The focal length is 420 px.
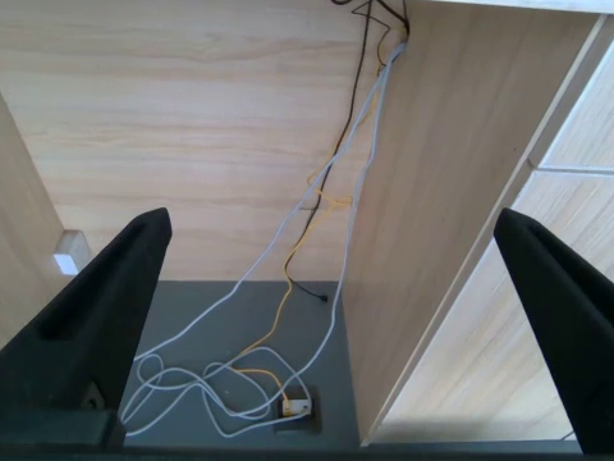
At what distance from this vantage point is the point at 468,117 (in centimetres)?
52.6

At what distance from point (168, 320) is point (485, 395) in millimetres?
806

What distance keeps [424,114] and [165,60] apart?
49.1 centimetres

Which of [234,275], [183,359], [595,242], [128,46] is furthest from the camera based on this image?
[234,275]

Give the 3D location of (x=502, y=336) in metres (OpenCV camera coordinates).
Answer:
(0.271, 0.147, 0.600)

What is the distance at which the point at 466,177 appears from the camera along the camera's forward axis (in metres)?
0.53

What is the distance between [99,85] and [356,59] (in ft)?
1.64

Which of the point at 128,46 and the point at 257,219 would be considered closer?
the point at 128,46

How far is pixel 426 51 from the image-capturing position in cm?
67.3

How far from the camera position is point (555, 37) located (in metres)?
0.37

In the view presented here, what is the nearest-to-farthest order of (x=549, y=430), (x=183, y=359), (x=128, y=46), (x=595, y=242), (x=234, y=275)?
1. (x=595, y=242)
2. (x=128, y=46)
3. (x=549, y=430)
4. (x=183, y=359)
5. (x=234, y=275)

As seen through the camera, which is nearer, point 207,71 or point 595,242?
point 595,242

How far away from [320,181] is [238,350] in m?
0.49

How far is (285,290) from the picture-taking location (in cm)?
125.0

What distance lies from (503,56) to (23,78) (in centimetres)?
84.3

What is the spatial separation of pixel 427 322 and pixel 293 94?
0.52 metres

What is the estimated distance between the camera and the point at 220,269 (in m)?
1.24

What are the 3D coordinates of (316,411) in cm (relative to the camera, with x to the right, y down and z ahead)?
(2.5, 44.5, 105.4)

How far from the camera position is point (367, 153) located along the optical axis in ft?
3.15

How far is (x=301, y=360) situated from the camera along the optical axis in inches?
44.37

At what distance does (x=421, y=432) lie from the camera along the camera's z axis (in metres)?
0.88

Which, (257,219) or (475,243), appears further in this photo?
(257,219)

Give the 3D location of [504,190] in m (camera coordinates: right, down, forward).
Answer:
(0.201, -0.040, 0.441)
